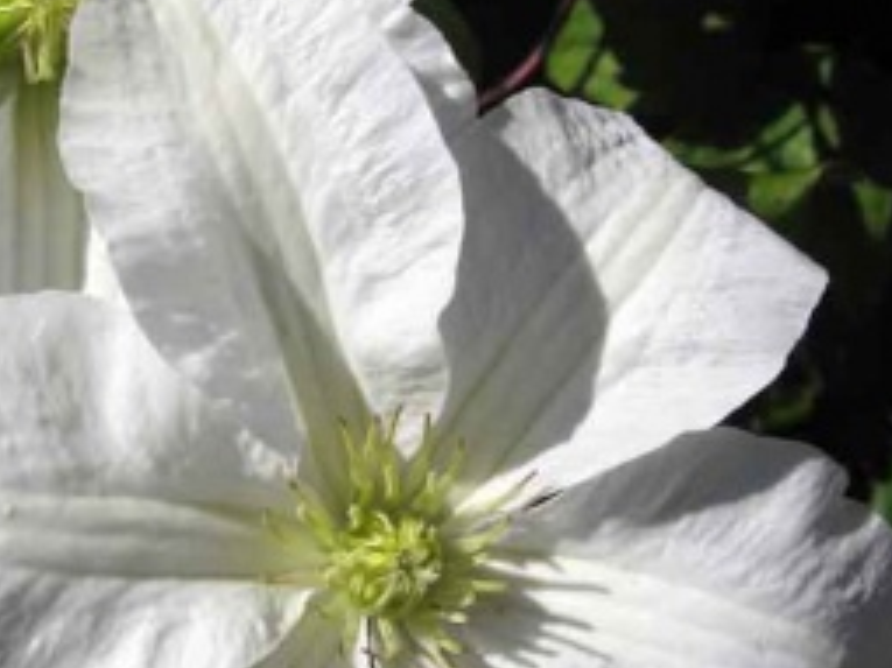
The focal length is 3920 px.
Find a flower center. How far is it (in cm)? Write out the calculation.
Position in the image: (393, 547)
Edge pixels: (348, 431), (442, 666)
Span in pixels = sqrt((442 - 348)**2 + (666 - 431)**2) = 253 px
Real span ~ 2.9 cm
Depth = focal length * real span / span in pixels = 3920 * 2.9 / 253 = 44.9 cm
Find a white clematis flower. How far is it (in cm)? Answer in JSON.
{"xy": [355, 575], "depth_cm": 44.3}
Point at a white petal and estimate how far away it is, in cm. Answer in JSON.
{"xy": [26, 526], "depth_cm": 42.3}
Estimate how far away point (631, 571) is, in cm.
44.1
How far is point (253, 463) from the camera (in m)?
0.439
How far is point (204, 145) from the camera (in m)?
0.427
